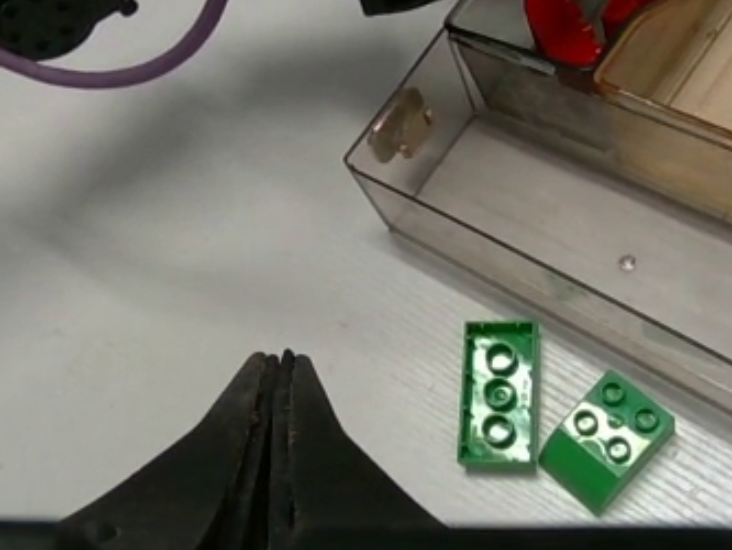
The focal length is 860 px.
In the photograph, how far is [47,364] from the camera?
0.47 meters

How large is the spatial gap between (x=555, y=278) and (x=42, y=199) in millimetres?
334

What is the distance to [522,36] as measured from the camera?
0.43 meters

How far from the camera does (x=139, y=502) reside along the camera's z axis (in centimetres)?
8.3

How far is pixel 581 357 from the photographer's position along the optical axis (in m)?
0.38

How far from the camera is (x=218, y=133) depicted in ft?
1.65

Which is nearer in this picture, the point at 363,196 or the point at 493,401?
the point at 493,401

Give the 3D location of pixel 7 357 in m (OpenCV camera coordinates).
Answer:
(-0.206, 0.047, 0.483)

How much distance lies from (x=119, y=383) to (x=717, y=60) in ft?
1.11

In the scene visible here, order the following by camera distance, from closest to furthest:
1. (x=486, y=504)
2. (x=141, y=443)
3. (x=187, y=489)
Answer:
(x=187, y=489), (x=486, y=504), (x=141, y=443)

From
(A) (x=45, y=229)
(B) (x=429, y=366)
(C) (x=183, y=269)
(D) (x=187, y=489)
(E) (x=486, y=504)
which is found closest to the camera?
(D) (x=187, y=489)

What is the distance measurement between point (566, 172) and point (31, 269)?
312mm

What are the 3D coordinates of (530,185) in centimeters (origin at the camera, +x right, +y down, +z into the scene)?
(7.9, -4.3, 42.3)

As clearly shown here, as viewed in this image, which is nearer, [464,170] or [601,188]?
[601,188]

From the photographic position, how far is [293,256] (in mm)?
450

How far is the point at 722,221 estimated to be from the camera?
15.19 inches

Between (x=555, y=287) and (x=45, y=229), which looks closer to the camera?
(x=555, y=287)

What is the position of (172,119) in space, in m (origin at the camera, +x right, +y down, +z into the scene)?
(-0.118, -0.094, 0.519)

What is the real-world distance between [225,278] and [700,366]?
0.24 m

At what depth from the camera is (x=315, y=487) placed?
88 mm

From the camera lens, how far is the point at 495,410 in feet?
1.23

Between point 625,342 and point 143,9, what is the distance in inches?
15.13

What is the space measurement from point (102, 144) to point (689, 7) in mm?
340
